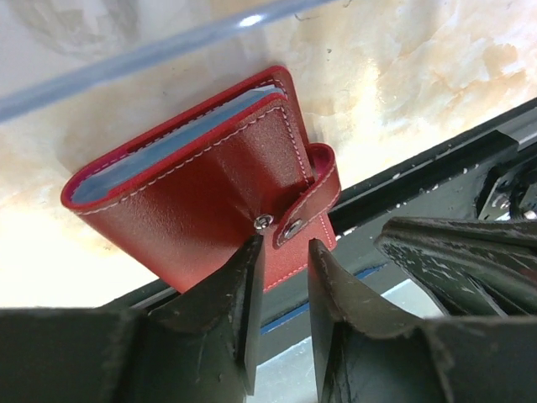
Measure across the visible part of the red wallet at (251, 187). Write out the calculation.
True size ≈ 8.2 cm
Edges: (129, 253), (328, 146)
Apparent size = √((328 - 129)² + (253 - 146)²) = 226 px
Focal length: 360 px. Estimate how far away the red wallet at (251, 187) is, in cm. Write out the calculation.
Depth = focal length × true size / apparent size = 360 × 8.2 / 226 = 13.1 cm
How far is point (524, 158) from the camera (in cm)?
25.7
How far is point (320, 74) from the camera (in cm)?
13.0
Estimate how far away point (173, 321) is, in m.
0.068
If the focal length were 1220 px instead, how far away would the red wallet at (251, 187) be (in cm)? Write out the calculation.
Depth = focal length × true size / apparent size = 1220 × 8.2 / 226 = 44.3 cm
